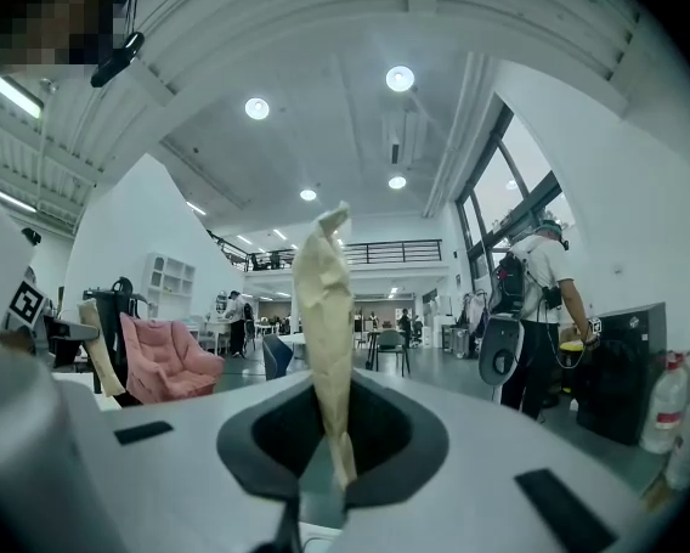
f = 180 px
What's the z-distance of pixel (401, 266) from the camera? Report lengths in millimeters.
5793 mm
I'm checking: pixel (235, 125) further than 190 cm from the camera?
yep
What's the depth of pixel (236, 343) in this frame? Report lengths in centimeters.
380.7 cm
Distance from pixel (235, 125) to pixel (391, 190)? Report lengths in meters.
5.293 m
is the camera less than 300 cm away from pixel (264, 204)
nope
